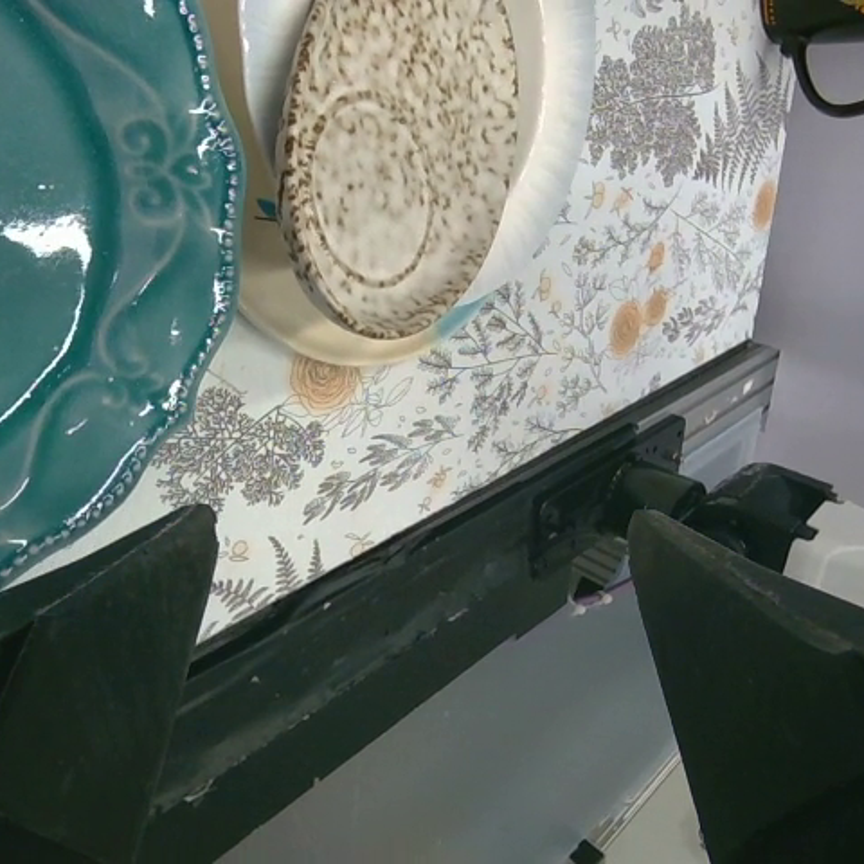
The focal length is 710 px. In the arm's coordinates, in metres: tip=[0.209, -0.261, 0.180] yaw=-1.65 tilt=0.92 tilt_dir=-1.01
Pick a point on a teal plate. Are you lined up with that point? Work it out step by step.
Teal plate: at (54, 153)
Going straight down, the gripper lands at: (179, 410)
Error right in the image ≈ -0.021 m
Error up in the image ≈ 0.074 m
Image right, in the arm's axes = (cos(yaw), sin(yaw)) = (cos(-1.65), sin(-1.65)) = (-0.079, -0.997)
Image up, in the arm's axes = (-sin(yaw), cos(yaw)) = (0.997, -0.079)
Move = error right × image right + error up × image up = -0.021 × (-0.079, -0.997) + 0.074 × (0.997, -0.079) = (0.075, 0.015) m
Target = tip + move = (0.209, -0.261) + (0.075, 0.015) = (0.284, -0.246) m
Distance to move = √(0.075² + 0.015²) = 0.076 m
Lined up (within 0.02 m)? 0.076 ≥ 0.02, so no
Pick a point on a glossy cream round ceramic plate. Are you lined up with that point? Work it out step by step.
Glossy cream round ceramic plate: at (555, 44)
Going straight down, the gripper lands at: (179, 410)
Error right in the image ≈ 0.196 m
Error up in the image ≈ 0.120 m
Image right, in the arm's axes = (cos(yaw), sin(yaw)) = (cos(-1.65), sin(-1.65)) = (-0.079, -0.997)
Image up, in the arm's axes = (-sin(yaw), cos(yaw)) = (0.997, -0.079)
Move = error right × image right + error up × image up = 0.196 × (-0.079, -0.997) + 0.120 × (0.997, -0.079) = (0.104, -0.205) m
Target = tip + move = (0.209, -0.261) + (0.104, -0.205) = (0.313, -0.466) m
Distance to move = √(0.104² + (-0.205)²) = 0.230 m
Lined up (within 0.02 m)? 0.230 ≥ 0.02, so no
